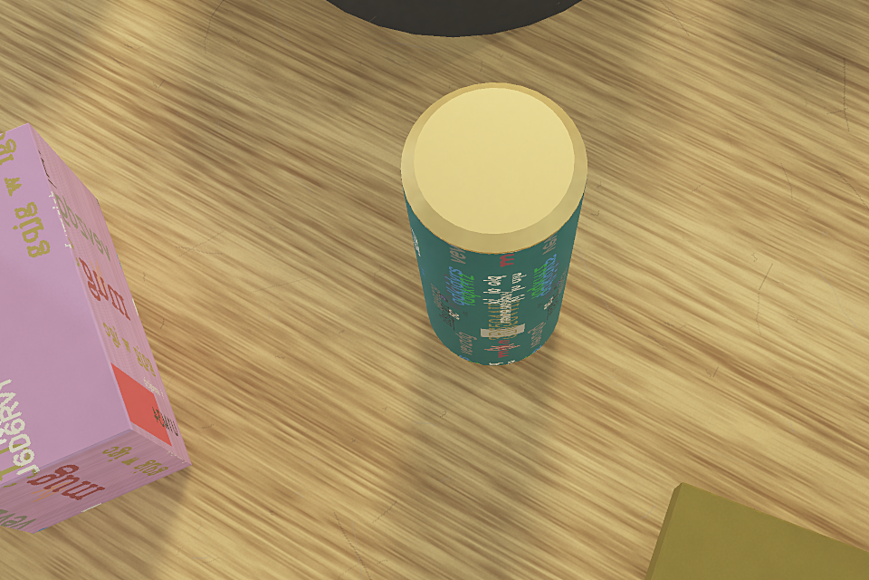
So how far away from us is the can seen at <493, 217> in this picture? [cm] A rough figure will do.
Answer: 29 centimeters
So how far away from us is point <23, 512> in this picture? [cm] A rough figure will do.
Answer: 37 centimeters
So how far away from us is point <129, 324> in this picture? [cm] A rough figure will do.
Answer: 40 centimeters
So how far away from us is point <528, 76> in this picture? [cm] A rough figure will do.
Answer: 45 centimeters
